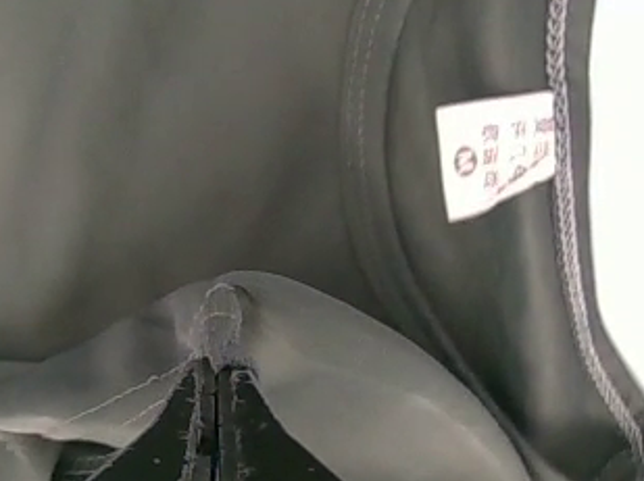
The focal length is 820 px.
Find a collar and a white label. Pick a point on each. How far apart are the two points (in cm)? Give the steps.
Collar: at (465, 105), depth ≈ 18.2 cm
White label: at (492, 157), depth ≈ 18.8 cm
Offset across the image ≈ 1.3 cm
Depth offset = 18.8 - 18.2 = 0.6 cm
Total distance = sqrt(offset across the image^2 + depth offset^2) = sqrt(1.3^2 + 0.6^2) = 1.4 cm
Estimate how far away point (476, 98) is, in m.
0.191
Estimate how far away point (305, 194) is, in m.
0.223
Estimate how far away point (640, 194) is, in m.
0.199
